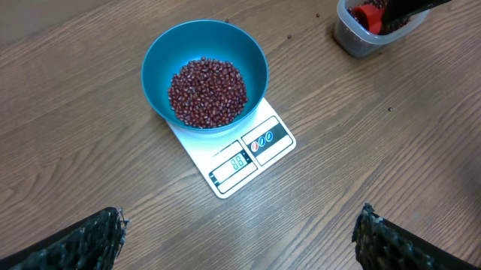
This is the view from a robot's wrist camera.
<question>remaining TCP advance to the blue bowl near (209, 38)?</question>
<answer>32.7 centimeters.</answer>
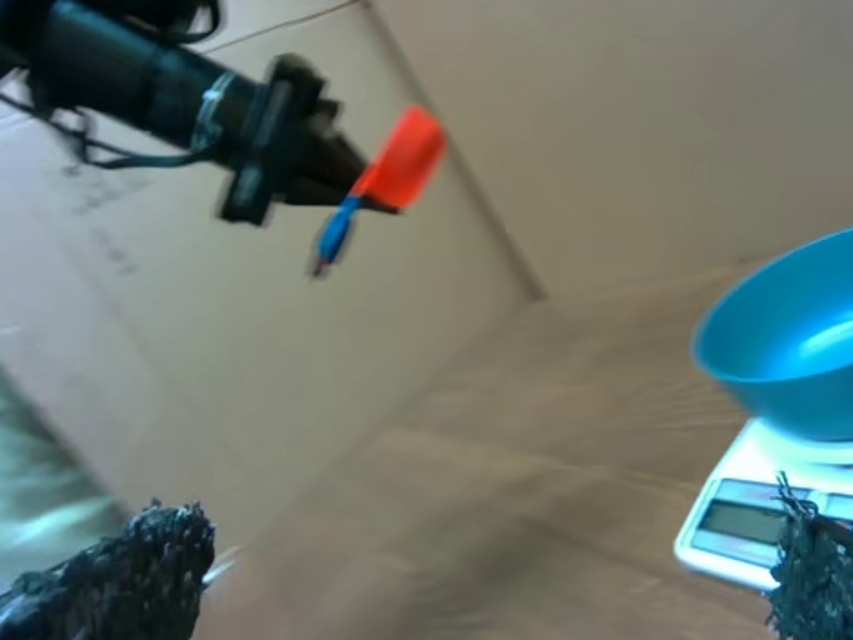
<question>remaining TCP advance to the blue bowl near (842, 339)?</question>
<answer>30.2 centimeters.</answer>
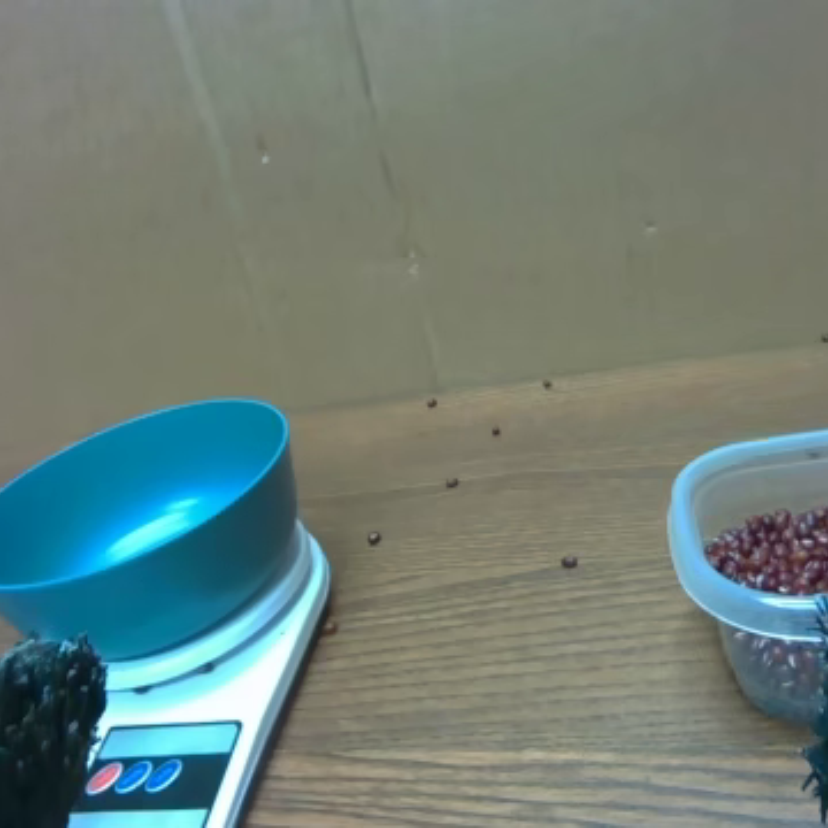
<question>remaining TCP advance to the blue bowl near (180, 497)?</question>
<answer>32.0 centimeters.</answer>
